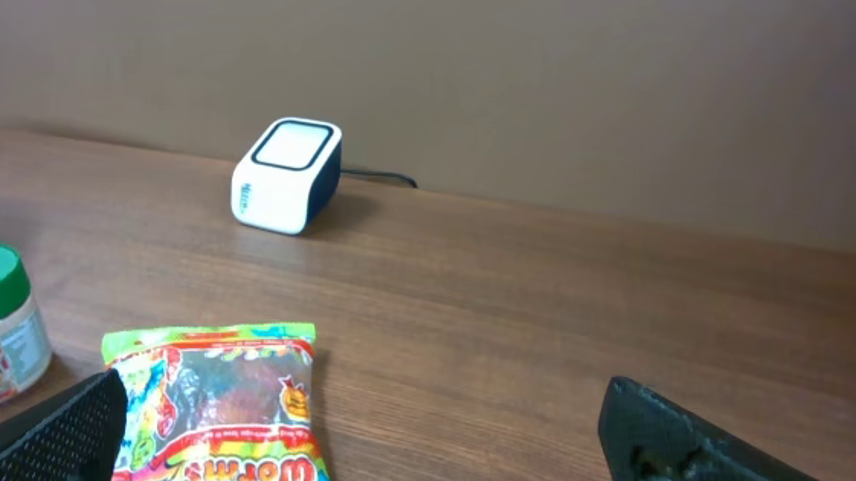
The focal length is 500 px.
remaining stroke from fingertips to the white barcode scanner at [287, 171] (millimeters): 405
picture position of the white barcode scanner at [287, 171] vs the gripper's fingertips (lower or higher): higher
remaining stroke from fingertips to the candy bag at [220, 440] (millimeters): 110
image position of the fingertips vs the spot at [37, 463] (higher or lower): higher
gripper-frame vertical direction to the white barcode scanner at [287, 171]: down
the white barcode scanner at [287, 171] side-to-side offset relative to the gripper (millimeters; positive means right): -80
